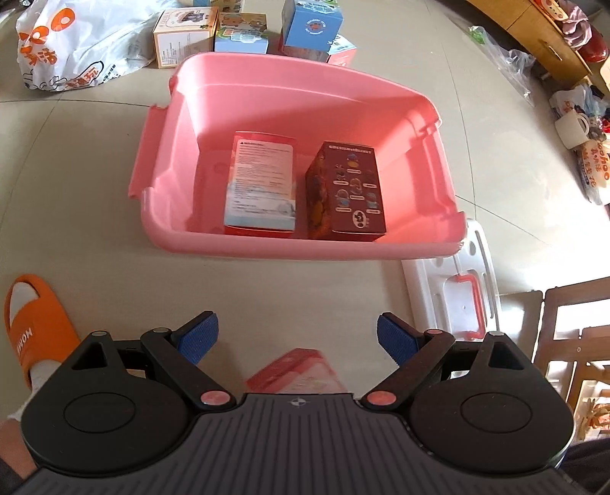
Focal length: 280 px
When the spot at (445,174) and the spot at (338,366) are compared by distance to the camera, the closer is the spot at (445,174).
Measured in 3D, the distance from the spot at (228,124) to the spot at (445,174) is 9.4 in.
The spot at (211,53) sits 7.9 in from the camera.
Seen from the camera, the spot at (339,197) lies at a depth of 10.7 in.
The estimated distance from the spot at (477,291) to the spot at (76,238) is 22.4 in.
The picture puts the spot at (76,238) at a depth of 10.5 in.
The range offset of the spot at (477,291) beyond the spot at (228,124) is 3.6 in.
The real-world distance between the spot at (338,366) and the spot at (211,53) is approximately 13.9 in.
